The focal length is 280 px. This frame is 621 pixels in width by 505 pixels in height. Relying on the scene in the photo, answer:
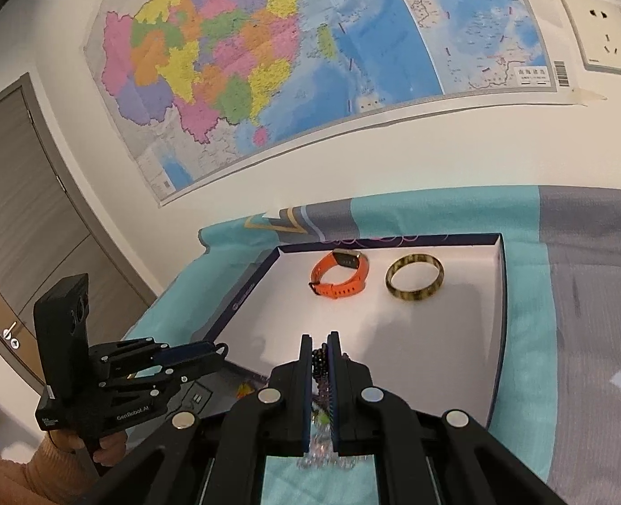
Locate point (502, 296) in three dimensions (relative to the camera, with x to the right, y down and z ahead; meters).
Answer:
(0.151, 0.031, 0.176)

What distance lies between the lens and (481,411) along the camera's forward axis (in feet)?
0.451

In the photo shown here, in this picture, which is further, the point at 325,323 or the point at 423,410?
the point at 325,323

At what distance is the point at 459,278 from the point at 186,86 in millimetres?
518

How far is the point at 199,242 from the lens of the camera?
754 millimetres

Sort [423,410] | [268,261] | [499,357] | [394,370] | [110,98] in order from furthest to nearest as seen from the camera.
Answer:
[110,98] > [268,261] > [394,370] > [423,410] > [499,357]

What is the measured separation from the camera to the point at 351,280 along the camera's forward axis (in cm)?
28.6

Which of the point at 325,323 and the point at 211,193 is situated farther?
the point at 211,193

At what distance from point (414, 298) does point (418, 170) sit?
0.544 feet

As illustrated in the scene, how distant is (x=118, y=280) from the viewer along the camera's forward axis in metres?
1.182

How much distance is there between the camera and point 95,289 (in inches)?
41.90

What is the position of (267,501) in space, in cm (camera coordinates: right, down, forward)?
(-3.4, 18.7, 14.3)

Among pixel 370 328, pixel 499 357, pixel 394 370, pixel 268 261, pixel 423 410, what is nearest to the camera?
pixel 499 357

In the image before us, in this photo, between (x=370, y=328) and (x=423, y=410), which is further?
(x=370, y=328)

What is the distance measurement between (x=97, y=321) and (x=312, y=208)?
1.294 metres

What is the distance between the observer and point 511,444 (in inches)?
4.25

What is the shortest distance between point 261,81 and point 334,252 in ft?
0.868

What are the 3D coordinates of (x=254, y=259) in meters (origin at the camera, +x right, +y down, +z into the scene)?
(-0.096, 0.011, 0.466)

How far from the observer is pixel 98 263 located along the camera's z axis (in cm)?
109.7

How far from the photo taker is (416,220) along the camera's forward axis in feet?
1.093

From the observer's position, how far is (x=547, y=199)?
218 millimetres

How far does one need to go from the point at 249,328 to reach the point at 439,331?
8.55 inches

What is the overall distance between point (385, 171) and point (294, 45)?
20.6 cm
